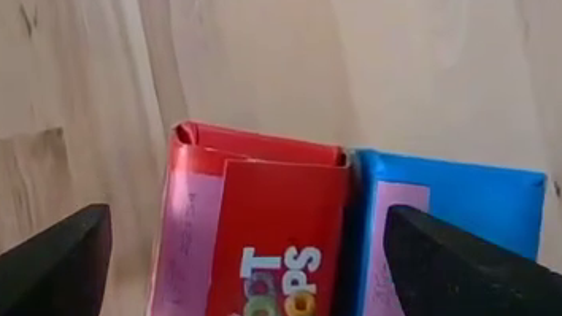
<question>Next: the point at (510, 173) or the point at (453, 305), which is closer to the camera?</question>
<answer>the point at (453, 305)</answer>
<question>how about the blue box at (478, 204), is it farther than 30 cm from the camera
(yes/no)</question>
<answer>no</answer>
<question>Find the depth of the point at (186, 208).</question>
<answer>approximately 11.0 cm</answer>
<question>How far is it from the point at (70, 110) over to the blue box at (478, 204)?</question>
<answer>approximately 17.2 cm</answer>
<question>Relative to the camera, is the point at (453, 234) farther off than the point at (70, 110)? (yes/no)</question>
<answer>no</answer>
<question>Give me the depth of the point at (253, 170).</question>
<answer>approximately 11.2 cm</answer>
